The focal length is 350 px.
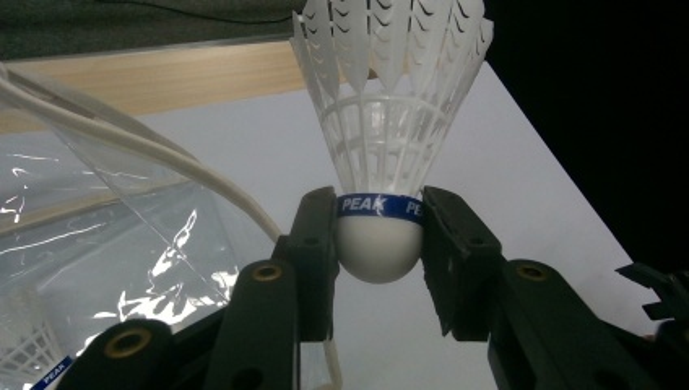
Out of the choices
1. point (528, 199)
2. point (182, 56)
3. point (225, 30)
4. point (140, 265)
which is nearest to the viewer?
point (140, 265)

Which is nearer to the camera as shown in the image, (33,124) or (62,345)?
(62,345)

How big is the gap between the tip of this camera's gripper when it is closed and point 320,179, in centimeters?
29.3

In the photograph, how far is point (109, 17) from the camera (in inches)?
46.84

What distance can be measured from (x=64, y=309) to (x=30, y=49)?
3.914 feet

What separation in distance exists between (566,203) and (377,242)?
55.7 cm

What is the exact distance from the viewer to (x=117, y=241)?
0.303 metres

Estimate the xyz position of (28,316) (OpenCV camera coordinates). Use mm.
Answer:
(-236, 91, 262)

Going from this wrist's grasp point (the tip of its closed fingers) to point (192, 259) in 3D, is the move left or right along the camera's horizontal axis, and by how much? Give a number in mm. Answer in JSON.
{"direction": "left", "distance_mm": 147}

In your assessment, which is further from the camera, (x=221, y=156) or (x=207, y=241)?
(x=221, y=156)

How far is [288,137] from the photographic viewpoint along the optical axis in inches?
16.14

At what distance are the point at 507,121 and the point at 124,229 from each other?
21.87 inches

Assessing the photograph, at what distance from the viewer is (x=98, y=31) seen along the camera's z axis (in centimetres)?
115.2

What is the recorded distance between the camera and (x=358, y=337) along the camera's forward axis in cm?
33.9

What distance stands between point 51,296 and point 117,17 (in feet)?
4.202

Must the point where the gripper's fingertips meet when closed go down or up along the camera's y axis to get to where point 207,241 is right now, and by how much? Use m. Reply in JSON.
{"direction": "down", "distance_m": 0.037}

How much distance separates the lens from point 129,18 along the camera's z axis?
3.975 ft

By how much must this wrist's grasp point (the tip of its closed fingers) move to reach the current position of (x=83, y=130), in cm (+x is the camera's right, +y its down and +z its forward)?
(-12.6, -3.5, 4.2)

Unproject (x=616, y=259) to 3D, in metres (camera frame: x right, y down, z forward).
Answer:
(0.408, 0.097, 0.520)

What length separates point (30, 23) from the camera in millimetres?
1085

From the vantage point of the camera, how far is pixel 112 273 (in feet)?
0.957

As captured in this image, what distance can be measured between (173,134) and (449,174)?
34.2 centimetres

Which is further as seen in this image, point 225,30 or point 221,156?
point 225,30

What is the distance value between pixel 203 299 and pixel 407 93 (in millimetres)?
289

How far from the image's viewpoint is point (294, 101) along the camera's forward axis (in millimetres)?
436

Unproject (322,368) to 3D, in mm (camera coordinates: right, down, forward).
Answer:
(-19, 157, 316)

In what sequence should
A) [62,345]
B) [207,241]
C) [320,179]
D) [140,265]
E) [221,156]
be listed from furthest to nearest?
1. [320,179]
2. [221,156]
3. [207,241]
4. [140,265]
5. [62,345]
